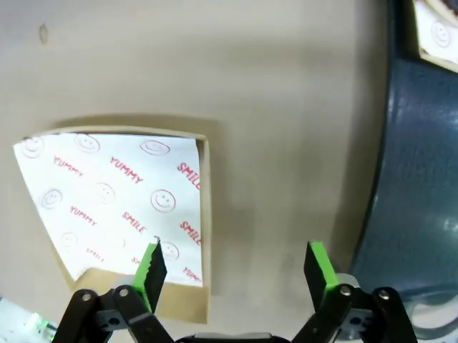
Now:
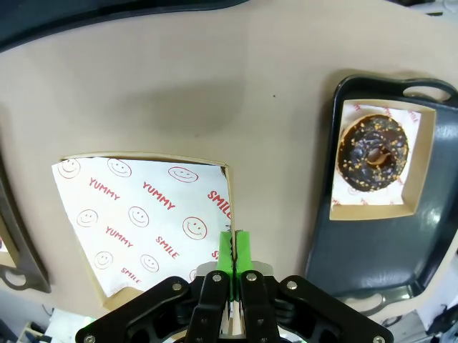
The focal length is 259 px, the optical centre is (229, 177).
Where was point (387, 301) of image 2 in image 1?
out of view
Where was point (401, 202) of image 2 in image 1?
out of view
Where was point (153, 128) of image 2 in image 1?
out of view
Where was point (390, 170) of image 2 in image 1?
out of view
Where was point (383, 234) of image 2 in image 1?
out of view
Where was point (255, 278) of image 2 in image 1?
on the gripper
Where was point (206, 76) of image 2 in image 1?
out of view
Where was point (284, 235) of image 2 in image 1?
[314, 135]
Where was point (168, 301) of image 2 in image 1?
on the gripper
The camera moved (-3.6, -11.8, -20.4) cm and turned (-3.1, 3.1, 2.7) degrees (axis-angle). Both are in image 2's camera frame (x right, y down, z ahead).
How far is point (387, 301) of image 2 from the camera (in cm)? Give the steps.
Match in image 1: out of view, so can't triangulate
Depth ≈ 40.1 cm
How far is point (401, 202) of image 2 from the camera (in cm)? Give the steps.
Match in image 1: out of view, so can't triangulate
Depth ≈ 30.2 cm
